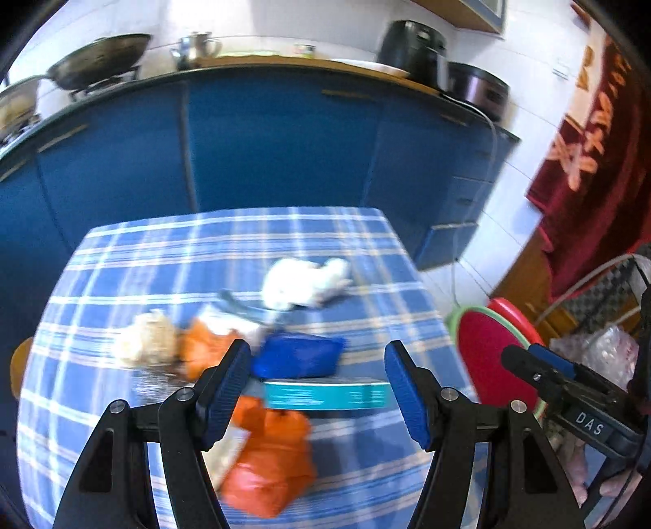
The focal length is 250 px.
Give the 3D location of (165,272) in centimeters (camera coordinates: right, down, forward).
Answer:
(-19.5, -0.7, 27.6)

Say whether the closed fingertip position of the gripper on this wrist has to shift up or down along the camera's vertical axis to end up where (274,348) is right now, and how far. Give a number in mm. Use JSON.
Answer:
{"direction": "down", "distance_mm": 21}

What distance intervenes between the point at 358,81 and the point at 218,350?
58.9 centimetres

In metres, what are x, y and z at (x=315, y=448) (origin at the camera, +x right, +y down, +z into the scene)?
(-0.003, 0.139, 0.172)

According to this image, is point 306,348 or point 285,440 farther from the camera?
point 306,348

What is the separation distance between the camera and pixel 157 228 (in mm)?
334

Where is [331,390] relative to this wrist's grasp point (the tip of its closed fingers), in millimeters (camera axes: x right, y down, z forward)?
(9, 43, 33)

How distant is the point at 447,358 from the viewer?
0.798ft

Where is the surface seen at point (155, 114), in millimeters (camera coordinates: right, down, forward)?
(-318, -317, 330)

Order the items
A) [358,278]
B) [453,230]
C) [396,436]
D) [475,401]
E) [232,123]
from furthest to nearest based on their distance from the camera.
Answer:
[453,230] > [232,123] > [358,278] > [475,401] > [396,436]

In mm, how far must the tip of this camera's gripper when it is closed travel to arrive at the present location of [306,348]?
70

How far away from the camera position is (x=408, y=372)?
3.42 inches

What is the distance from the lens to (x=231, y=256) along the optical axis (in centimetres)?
31.0

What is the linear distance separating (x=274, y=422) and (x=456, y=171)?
96.2cm

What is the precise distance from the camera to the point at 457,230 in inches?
41.23

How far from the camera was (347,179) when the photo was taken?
0.64 metres

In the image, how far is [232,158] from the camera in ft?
1.56

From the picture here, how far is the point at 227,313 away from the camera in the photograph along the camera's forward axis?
0.22 metres

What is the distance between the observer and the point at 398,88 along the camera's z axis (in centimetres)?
47.5

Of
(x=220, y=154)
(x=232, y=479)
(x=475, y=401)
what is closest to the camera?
(x=232, y=479)

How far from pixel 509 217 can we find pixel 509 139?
0.38 meters

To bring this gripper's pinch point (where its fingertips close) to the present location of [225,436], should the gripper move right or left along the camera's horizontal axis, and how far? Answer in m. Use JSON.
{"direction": "left", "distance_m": 0.059}

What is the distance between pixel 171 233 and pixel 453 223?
1.08m

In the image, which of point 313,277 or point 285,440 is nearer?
point 285,440

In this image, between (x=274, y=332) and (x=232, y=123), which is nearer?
(x=274, y=332)

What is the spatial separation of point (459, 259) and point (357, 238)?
1.16m

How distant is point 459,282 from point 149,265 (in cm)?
129.5
